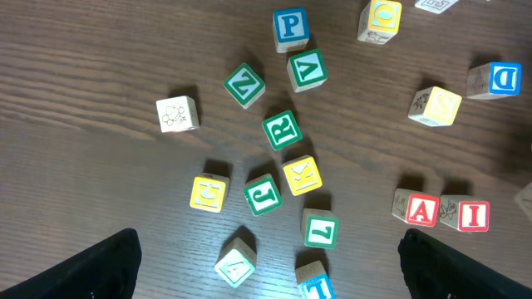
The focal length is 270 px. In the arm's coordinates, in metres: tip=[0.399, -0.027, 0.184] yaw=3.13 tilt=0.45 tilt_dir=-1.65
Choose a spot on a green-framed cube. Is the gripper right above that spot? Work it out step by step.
Green-framed cube: at (244, 85)
Spot straight below the gripper: (261, 184)
Error right in the image ~ -0.016 m
Error up in the image ~ 0.093 m
Image right, in the arm's axes = (cos(yaw), sin(yaw)) = (cos(3.13), sin(3.13)) = (-1.000, 0.012)
Image up, in the arm's axes = (-sin(yaw), cos(yaw)) = (-0.012, -1.000)
Move = error right * image right + error up * image up = -0.016 * (-1.000, 0.012) + 0.093 * (-0.012, -1.000) = (0.015, -0.093) m
New position = tip + move = (0.399, -0.027) + (0.015, -0.093) = (0.414, -0.120) m
Distance to move = sqrt(0.015**2 + (-0.093)**2) = 0.094 m
Lined up (within 0.02 m)? 0.094 >= 0.02, so no
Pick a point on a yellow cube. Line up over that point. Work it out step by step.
Yellow cube: at (300, 169)
Spot straight below the gripper: (261, 184)
Error right in the image ~ 0.037 m
Error up in the image ~ 0.014 m
Image right, in the arm's axes = (cos(yaw), sin(yaw)) = (cos(3.13), sin(3.13)) = (-1.000, 0.012)
Image up, in the arm's axes = (-sin(yaw), cos(yaw)) = (-0.012, -1.000)
Move = error right * image right + error up * image up = 0.037 * (-1.000, 0.012) + 0.014 * (-0.012, -1.000) = (-0.037, -0.014) m
New position = tip + move = (0.399, -0.027) + (-0.037, -0.014) = (0.362, -0.041) m
Distance to move = sqrt((-0.037)**2 + (-0.014)**2) = 0.040 m
Already lined up (within 0.02 m)? 0.040 >= 0.02, so no
